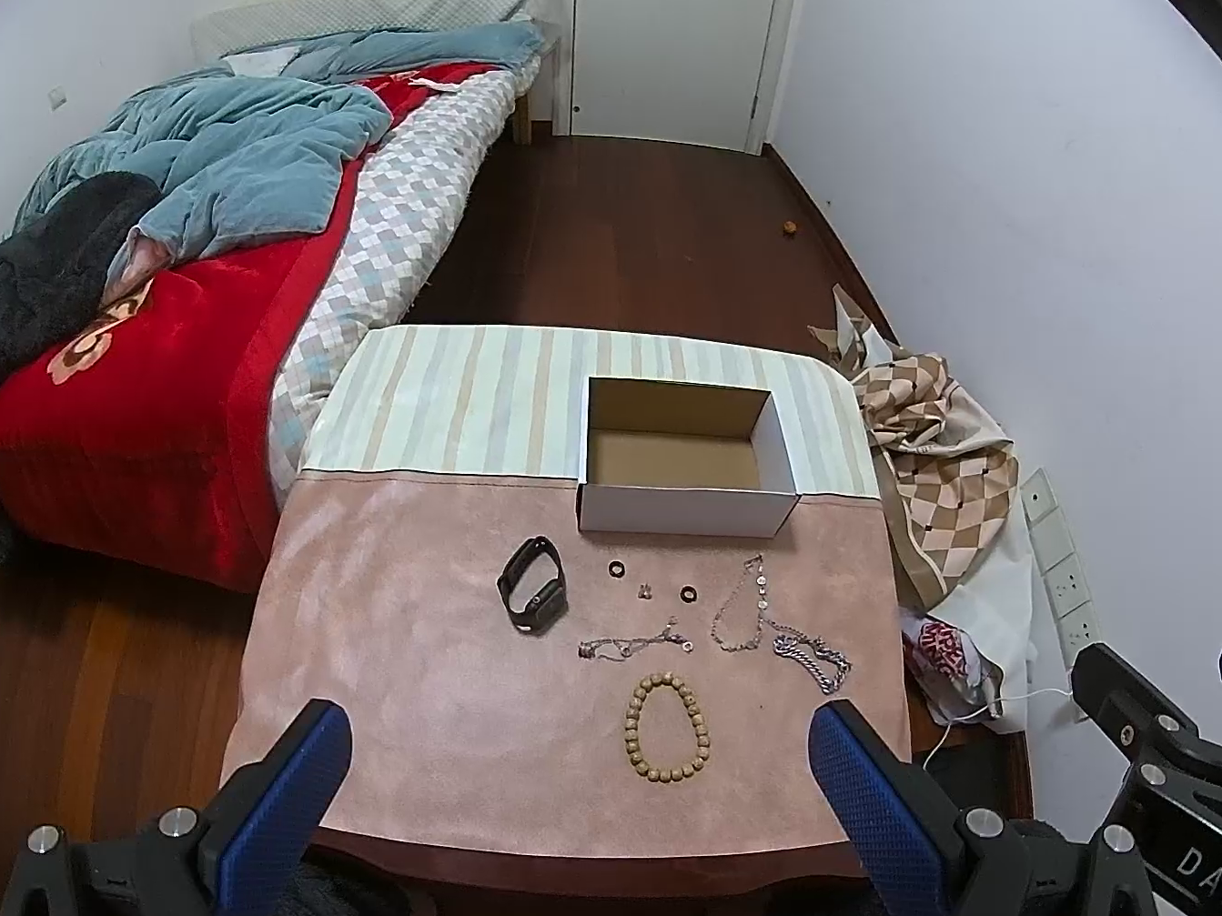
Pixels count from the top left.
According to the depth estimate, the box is 52.1 centimetres from the camera.
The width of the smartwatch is 5.4 centimetres.
